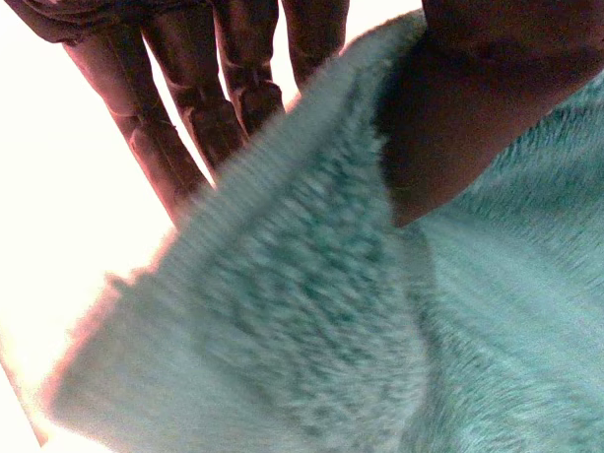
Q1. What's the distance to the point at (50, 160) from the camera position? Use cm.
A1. 59.2 centimeters

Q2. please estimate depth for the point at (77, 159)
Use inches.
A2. 23.7 inches

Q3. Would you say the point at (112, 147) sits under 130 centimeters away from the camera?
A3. yes

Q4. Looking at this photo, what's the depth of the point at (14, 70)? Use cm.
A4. 57.2 centimeters

